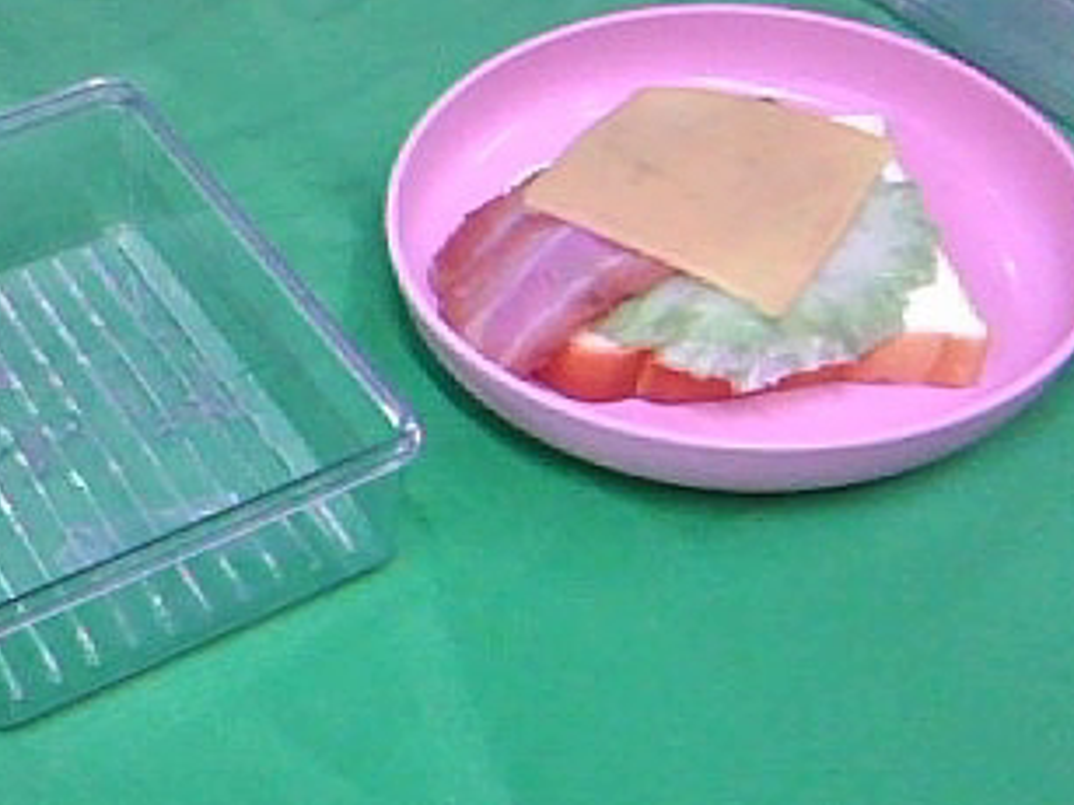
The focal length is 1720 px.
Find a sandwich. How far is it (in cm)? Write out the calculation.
Pixel: (722, 243)
Endpoints: (446, 245), (942, 245)
Size in pixels = 942 − 446 = 496 px
Physical size ≈ 14.5 cm
Depth = focal length × physical size ÷ size in pixels = 1720 × 14.5 ÷ 496 = 50.3 cm
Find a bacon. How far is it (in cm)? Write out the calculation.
Pixel: (519, 278)
Endpoints: (453, 328), (585, 231)
Size in pixels = √((585 − 453)² + (328 − 231)²) = 164 px
Physical size ≈ 4.8 cm
Depth = focal length × physical size ÷ size in pixels = 1720 × 4.8 ÷ 164 = 50.3 cm
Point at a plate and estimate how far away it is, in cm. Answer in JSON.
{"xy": [1009, 190], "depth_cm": 53.7}
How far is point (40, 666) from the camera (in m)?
0.431
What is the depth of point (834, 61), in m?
0.573
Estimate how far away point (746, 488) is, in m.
0.468
